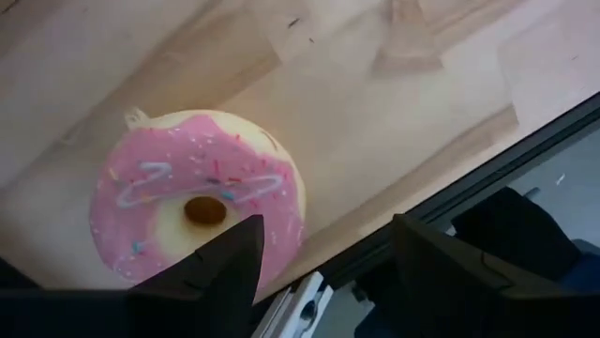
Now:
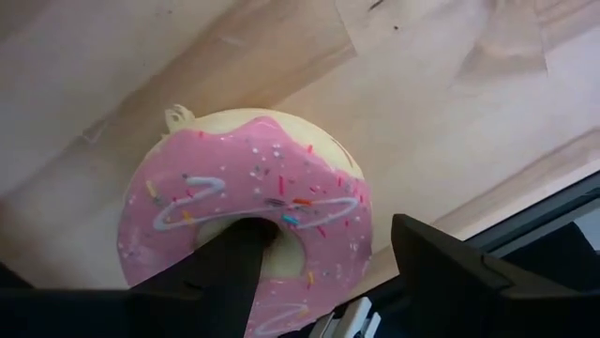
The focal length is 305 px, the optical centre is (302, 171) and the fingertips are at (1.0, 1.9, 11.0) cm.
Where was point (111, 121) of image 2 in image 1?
[83, 126]
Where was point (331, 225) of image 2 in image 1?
[261, 198]
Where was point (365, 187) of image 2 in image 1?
[289, 167]
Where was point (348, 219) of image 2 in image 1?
[275, 193]
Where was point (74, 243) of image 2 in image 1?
[56, 231]
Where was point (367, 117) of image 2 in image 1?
[297, 114]
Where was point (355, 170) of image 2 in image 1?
[281, 154]
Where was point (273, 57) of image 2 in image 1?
[213, 68]
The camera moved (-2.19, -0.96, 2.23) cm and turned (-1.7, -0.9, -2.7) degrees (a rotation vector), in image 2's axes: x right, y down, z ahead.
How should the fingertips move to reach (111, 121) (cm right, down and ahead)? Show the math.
Same point in image 1: (83, 126)
Lens distortion: small
With the camera's turn undone = (83, 126) rotated by (1.7, 0.9, 2.7) degrees = (92, 107)
Parallax in x = 92 - 111 = -19 px
Pixels from centre = 92 - 302 = -210 px
Depth = (focal length * move right - pixels from centre * move ahead) / parallax = (305 * (-2.19) - (-210) * 2.23) / (-19) = (-667.95 - (-468.3)) / (-19) = -199.65 / (-19) = 10.5 cm
Right of the camera = (x - centre x) * depth / focal length = (111 - 302) * 10.5 / 305 = -6.6 cm
Down from the camera = (y - centre y) * depth / focal length = (121 - 171) * 10.5 / 305 = -1.7 cm
From the fingertips = (right, down, depth) - fingertips = (-6.6, -1.7, 10.5) - (1.0, 1.9, 11.0) = (-7.6, -3.6, -0.5) cm
Between the fingers? no
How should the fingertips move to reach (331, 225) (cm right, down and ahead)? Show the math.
Same point in image 1: (261, 198)
Lens distortion: small
With the camera's turn undone = (261, 198) rotated by (1.7, 0.9, 2.7) degrees = (265, 187)
Parallax in x = 265 - 331 = -66 px
Pixels from centre = 265 - 302 = -37 px
Depth = (focal length * move right - pixels from centre * move ahead) / parallax = (305 * (-2.19) - (-37) * 2.23) / (-66) = (-667.95 - (-82.51)) / (-66) = -585.44 / (-66) = 8.9 cm
Right of the camera = (x - centre x) * depth / focal length = (331 - 302) * 8.9 / 305 = 0.8 cm
Down from the camera = (y - centre y) * depth / focal length = (225 - 171) * 8.9 / 305 = 1.6 cm
From the fingertips = (right, down, depth) - fingertips = (0.8, 1.6, 8.9) - (1.0, 1.9, 11.0) = (-0.2, -0.3, -2.1) cm
Between the fingers? maybe
